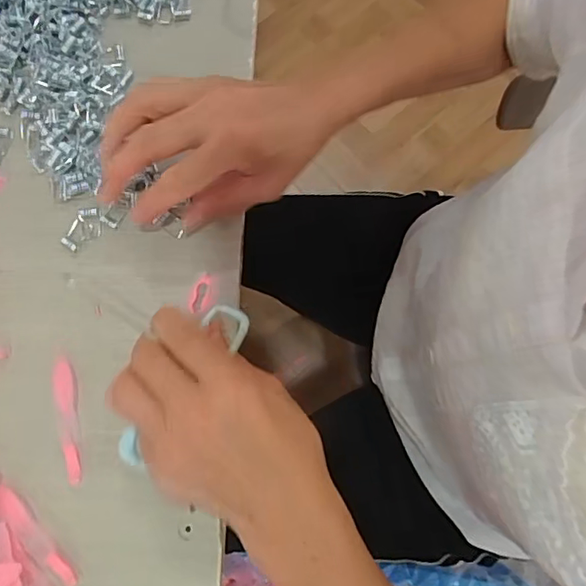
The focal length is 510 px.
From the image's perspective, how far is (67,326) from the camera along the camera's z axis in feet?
1.142

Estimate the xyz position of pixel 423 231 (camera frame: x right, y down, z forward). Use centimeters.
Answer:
(12.8, -6.2, 50.3)

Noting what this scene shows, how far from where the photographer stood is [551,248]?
26.4 centimetres

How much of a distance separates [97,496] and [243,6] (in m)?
0.373

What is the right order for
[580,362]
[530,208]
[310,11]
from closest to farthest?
1. [580,362]
2. [530,208]
3. [310,11]

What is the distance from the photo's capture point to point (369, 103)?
0.341 m

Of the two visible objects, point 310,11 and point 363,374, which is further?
point 310,11

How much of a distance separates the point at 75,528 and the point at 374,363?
295 millimetres

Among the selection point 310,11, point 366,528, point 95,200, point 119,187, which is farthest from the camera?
point 310,11

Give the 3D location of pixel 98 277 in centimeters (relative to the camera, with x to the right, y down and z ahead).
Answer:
(-13.8, -1.2, 35.3)

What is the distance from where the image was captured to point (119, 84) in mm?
373

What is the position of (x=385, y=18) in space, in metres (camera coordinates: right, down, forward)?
(0.227, -0.675, 1.204)

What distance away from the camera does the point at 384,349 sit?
1.666 feet

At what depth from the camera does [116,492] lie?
0.331m

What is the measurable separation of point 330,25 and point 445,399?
110.5 cm

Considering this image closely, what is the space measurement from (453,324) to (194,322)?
6.85 inches

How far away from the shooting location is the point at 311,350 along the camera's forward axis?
3.396 feet

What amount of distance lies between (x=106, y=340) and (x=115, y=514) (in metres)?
0.109

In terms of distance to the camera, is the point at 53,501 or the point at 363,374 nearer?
the point at 53,501

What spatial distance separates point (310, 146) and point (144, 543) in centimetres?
26.8

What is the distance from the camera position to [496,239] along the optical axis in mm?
310

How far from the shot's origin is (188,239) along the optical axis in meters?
0.357

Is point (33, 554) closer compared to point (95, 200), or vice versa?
point (33, 554)
